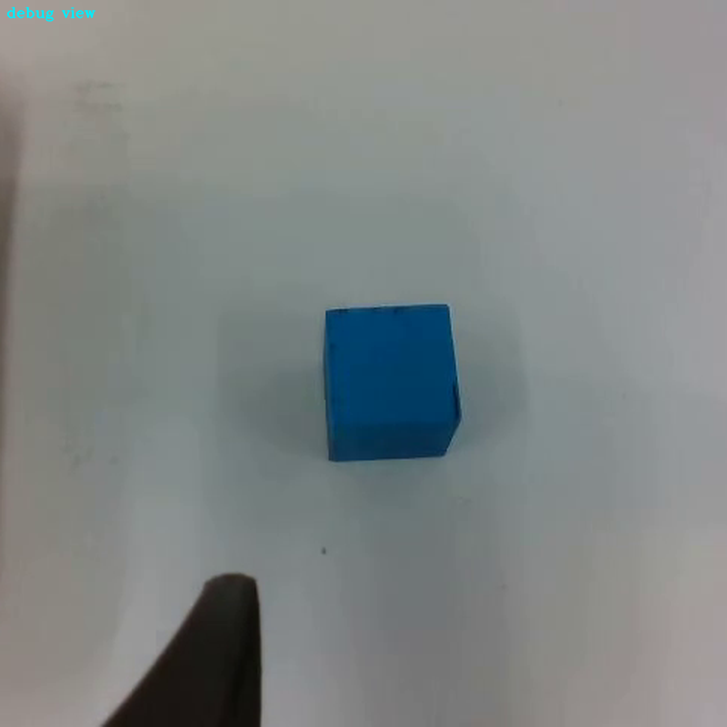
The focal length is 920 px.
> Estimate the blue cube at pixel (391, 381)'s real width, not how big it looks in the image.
5.1 cm.
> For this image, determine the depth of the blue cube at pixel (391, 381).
35.0 cm.
